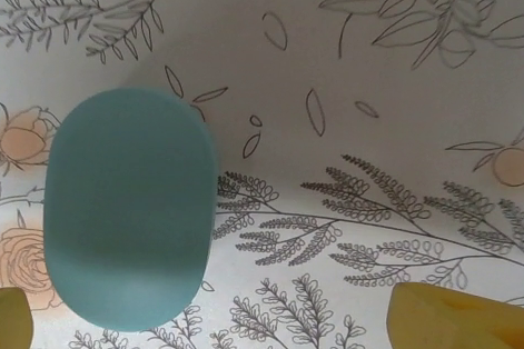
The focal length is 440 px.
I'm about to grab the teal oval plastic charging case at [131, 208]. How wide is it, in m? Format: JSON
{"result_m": 0.038}
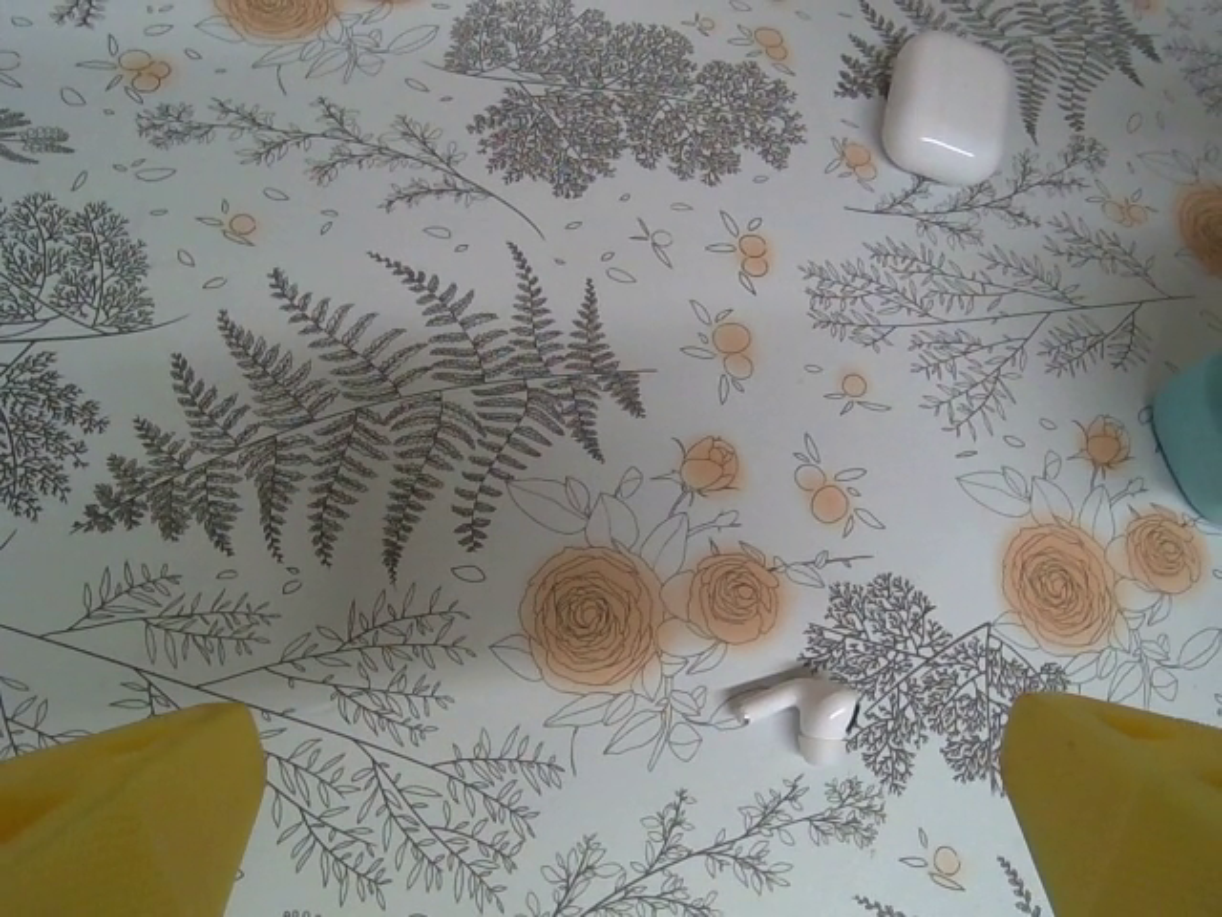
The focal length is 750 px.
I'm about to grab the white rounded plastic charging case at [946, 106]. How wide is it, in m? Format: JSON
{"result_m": 0.044}
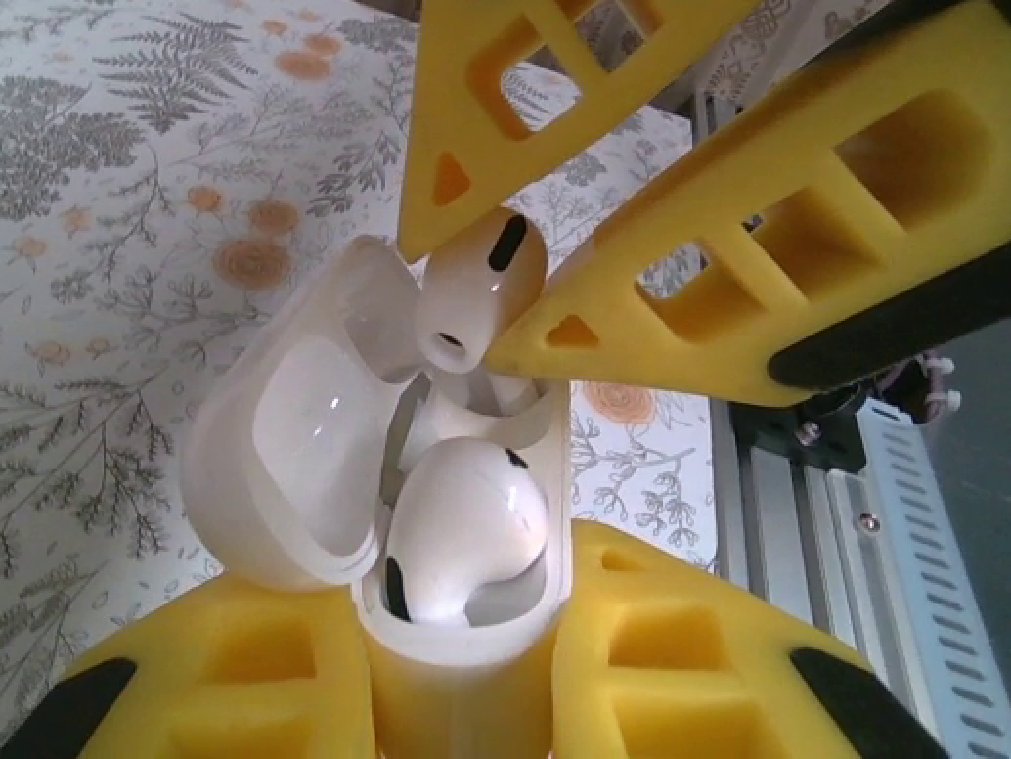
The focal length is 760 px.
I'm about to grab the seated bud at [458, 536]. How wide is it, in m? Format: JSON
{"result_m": 0.016}
